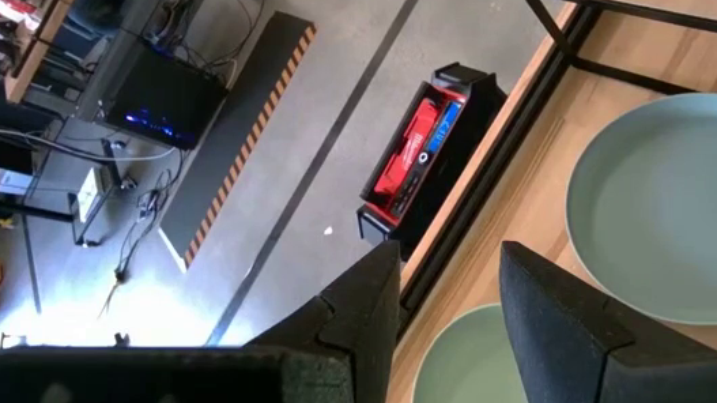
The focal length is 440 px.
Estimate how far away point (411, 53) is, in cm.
190.1
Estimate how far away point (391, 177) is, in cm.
118.5
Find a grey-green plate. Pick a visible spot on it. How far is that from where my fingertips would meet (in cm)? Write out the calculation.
Where the fingertips would meet: at (456, 261), depth ~ 11.0 cm
Grey-green plate: at (706, 196), depth ~ 35.8 cm
Ahead = object depth - fingertip depth = 35.8 - 11.0 = 24.8 cm
Right of the fingertips ~ 22.9 cm
Down from the fingertips ~ -0.9 cm
Distance = sqrt(ahead**2 + right**2 + down**2) = sqrt(24.8**2 + 22.9**2 + (-0.9)**2) = 33.8 cm
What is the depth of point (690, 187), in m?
0.37
